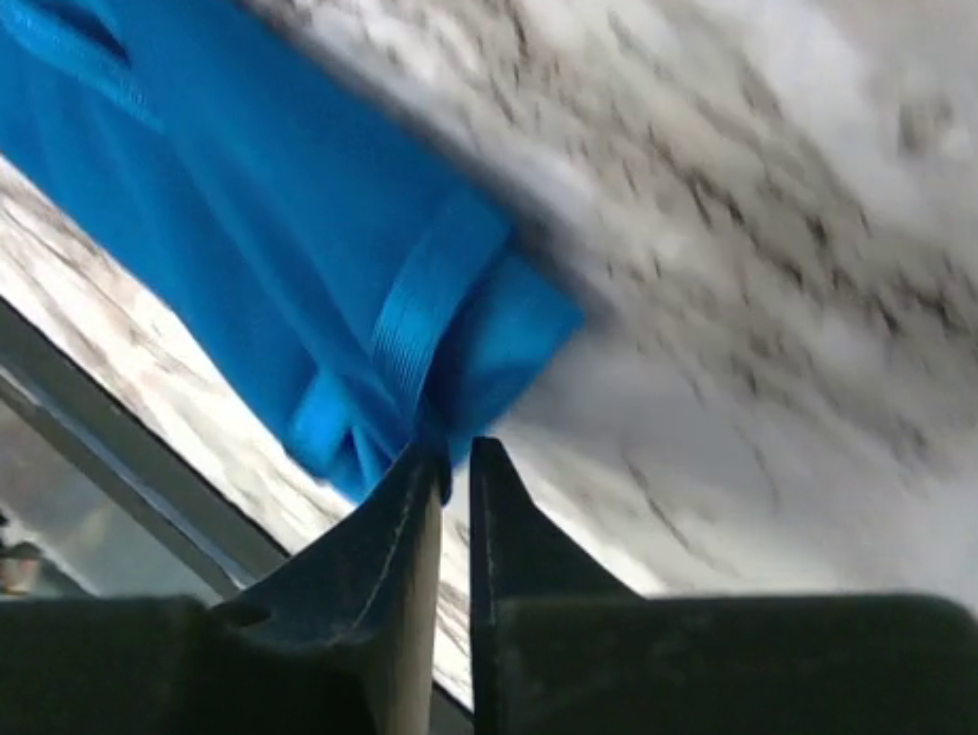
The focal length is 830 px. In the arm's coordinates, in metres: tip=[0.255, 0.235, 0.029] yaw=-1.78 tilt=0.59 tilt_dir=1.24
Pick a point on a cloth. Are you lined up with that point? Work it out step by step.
Cloth: at (350, 282)
Going straight down, the gripper lands at: (498, 405)
Error right in the picture ≈ -0.013 m
Error up in the picture ≈ 0.039 m
Picture right, in the arm's axes = (cos(yaw), sin(yaw)) = (cos(-1.78), sin(-1.78)) = (-0.208, -0.978)
Picture up, in the arm's axes = (-sin(yaw), cos(yaw)) = (0.978, -0.208)
Move = error right × picture right + error up × picture up = -0.013 × (-0.208, -0.978) + 0.039 × (0.978, -0.208) = (0.041, 0.005) m
Goal = tip + move = (0.255, 0.235) + (0.041, 0.005) = (0.296, 0.240) m
Distance to move = √(0.041² + 0.005²) = 0.041 m
Lined up (within 0.02 m)? 0.041 ≥ 0.02, so no
